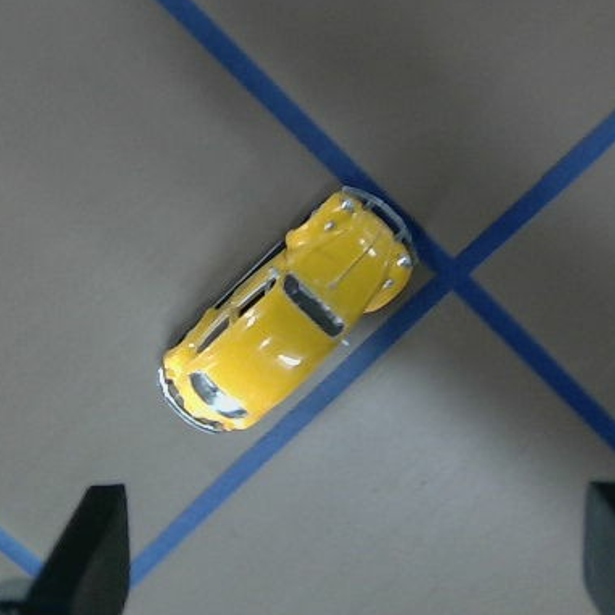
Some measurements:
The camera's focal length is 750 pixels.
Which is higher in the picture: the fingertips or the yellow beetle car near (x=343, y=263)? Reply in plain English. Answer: In the picture, the yellow beetle car near (x=343, y=263) appears higher than the fingertips.
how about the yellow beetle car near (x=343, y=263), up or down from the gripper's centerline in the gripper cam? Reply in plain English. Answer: To face the yellow beetle car near (x=343, y=263) head-on, the arm should shift in its camera frame up.
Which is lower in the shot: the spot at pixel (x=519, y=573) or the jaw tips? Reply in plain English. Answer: In the shot, the spot at pixel (x=519, y=573) appears lower than the jaw tips.
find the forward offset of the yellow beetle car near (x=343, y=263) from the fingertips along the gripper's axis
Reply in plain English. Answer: Along the gripper's pointing direction, the yellow beetle car near (x=343, y=263) lies ahead of the fingertips by 13.7 cm.
